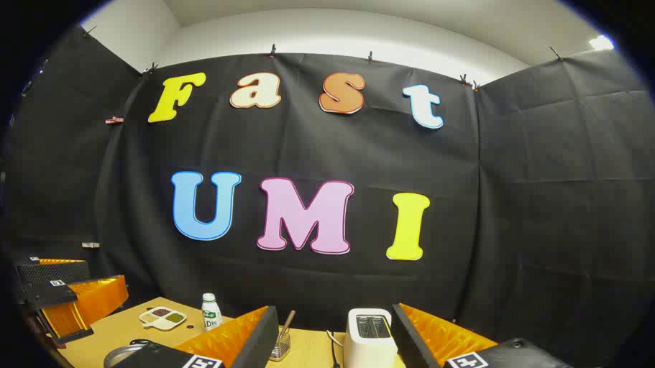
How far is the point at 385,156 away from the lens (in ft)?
3.251

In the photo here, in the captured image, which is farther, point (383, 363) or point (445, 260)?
point (445, 260)

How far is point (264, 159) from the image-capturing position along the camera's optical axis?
3.065ft

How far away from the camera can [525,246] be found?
638mm

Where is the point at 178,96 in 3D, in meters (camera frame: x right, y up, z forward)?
(-0.814, 0.568, 0.993)

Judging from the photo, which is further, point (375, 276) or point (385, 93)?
point (385, 93)

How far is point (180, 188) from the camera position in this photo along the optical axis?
870mm

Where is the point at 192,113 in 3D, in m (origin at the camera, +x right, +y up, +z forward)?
(-0.670, 0.417, 0.962)

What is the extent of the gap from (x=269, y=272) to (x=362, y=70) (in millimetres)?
1222

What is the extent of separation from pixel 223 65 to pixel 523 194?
5.440 feet

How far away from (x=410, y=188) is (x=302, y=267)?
591 millimetres

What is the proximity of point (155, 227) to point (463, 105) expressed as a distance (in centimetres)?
173.1

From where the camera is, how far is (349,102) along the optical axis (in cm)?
106.3

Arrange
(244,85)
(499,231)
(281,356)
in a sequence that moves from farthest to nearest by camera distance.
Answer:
(244,85) > (499,231) > (281,356)

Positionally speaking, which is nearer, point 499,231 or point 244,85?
point 499,231

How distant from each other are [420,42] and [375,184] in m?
1.277

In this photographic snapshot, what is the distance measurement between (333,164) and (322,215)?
25.1 cm

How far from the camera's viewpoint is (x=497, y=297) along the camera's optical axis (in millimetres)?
662

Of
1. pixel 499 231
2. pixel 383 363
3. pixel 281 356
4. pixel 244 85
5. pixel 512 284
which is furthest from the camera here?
pixel 244 85

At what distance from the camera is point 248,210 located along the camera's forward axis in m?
0.904

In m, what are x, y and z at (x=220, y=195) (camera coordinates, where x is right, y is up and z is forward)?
(-0.444, -0.044, 0.885)

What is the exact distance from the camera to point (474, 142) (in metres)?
1.016

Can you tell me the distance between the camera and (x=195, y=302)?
783 millimetres
